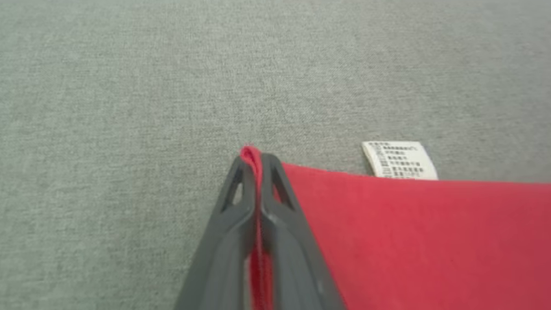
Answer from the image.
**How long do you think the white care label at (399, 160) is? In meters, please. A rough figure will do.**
0.03 m

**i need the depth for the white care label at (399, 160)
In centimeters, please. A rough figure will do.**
13 cm

